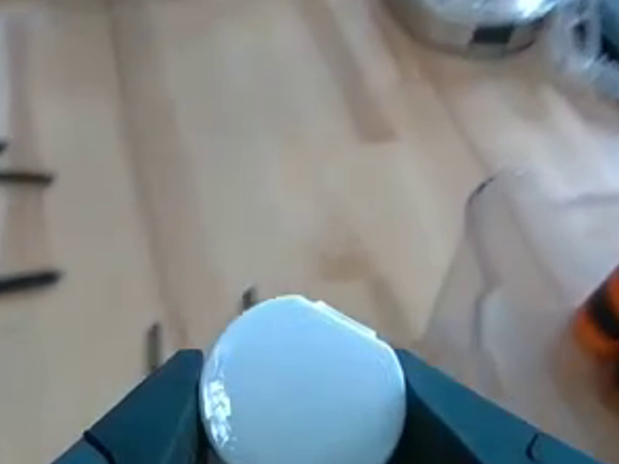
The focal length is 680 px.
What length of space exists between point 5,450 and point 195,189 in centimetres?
17.7

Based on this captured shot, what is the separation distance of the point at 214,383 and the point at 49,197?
0.32m

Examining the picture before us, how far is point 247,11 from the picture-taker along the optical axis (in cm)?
50.3

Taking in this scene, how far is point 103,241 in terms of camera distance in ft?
1.17

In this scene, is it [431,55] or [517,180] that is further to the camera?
[431,55]

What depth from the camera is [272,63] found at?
47.2 centimetres

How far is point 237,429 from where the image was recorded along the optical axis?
82 millimetres

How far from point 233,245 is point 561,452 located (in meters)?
0.31

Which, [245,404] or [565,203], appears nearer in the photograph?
[245,404]

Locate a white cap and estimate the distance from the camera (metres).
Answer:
(302, 406), 0.084 metres

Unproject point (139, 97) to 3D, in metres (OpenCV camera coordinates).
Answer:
(-0.110, -0.086, 0.430)

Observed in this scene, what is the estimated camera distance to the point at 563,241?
1.353 ft

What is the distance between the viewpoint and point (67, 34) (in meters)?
0.46

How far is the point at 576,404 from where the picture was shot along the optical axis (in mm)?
345

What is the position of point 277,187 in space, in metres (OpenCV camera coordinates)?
(-0.020, -0.026, 0.402)

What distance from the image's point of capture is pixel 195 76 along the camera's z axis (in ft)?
1.48

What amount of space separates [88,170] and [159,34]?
0.14 metres

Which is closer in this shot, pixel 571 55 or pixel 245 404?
pixel 245 404
